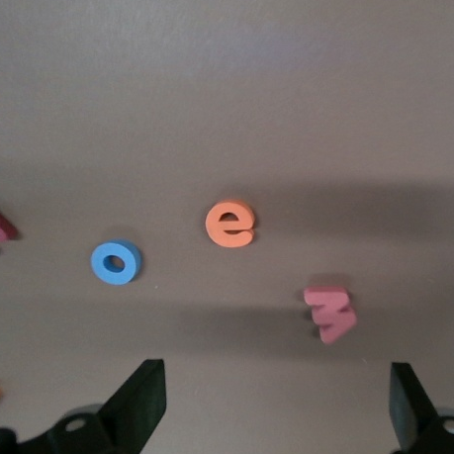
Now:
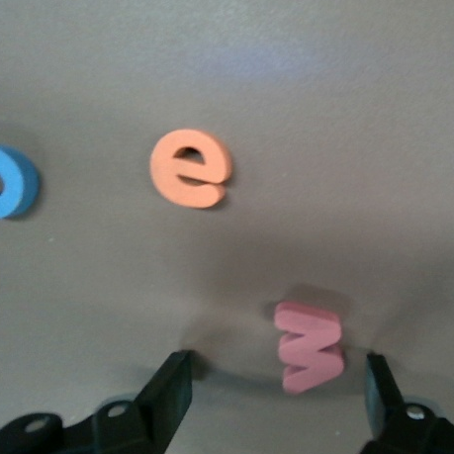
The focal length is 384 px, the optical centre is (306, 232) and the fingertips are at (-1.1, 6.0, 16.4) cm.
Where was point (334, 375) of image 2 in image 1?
[352, 325]
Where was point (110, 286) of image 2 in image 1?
[198, 305]
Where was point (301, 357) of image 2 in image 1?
[327, 319]
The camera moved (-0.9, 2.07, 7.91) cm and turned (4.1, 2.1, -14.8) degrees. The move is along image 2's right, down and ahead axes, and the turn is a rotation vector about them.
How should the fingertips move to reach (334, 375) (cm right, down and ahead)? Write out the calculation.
In image 1: (352, 325)
Lens distortion: small
With the camera's turn undone = (352, 325) rotated by (-4.1, -2.1, 14.8) degrees = (309, 361)
Parallax in x = 309 - 334 = -25 px
Pixels from centre = 309 - 306 = 3 px
Depth = (focal length × move right - pixels from centre × move ahead) / parallax = (384 × (-0.9) - 3 × 7.91) / (-25) = (-345.6 - 23.73) / (-25) = -369.33 / (-25) = 14.8 cm
Right of the camera = (x - centre x) × depth / focal length = (334 - 306) × 14.8 / 384 = 1.1 cm
Down from the camera = (y - centre y) × depth / focal length = (375 - 232) × 14.8 / 384 = 5.5 cm
From the fingertips = (right, down, depth) - fingertips = (1.1, 5.5, 14.8) - (-1.1, 6.0, 16.4) = (2.2, -0.5, -1.6) cm
If I closed now, would that point be between the fingertips? maybe
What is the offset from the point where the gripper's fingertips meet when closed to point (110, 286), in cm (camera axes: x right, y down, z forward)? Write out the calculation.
In image 1: (198, 305)
Lens distortion: small
With the camera's turn undone = (198, 305) rotated by (-4.1, -2.1, 14.8) degrees = (162, 302)
Parallax in x = 162 - 110 = 52 px
Pixels from centre = 162 - 306 = -144 px
Depth = (focal length × move right - pixels from centre × move ahead) / parallax = (384 × (-0.9) - (-144) × 7.91) / 52 = (-345.6 - (-1139.04)) / 52 = 793.44 / 52 = 15.3 cm
Right of the camera = (x - centre x) × depth / focal length = (110 - 306) × 15.3 / 384 = -7.8 cm
Down from the camera = (y - centre y) × depth / focal length = (286 - 232) × 15.3 / 384 = 2.2 cm
From the fingertips = (right, down, depth) - fingertips = (-7.8, 2.2, 15.3) - (-1.1, 6.0, 16.4) = (-6.7, -3.8, -1.1) cm
If I closed now, would that point be between the fingertips? no
